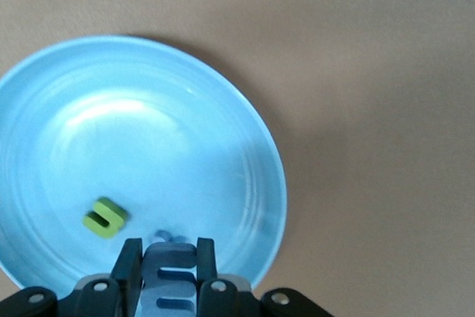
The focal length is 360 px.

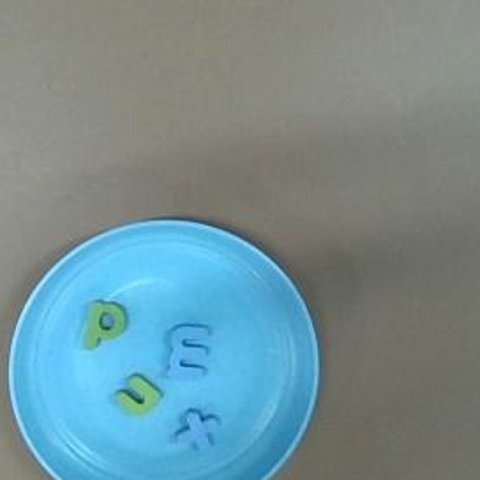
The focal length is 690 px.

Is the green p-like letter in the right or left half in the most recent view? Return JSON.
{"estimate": "left"}
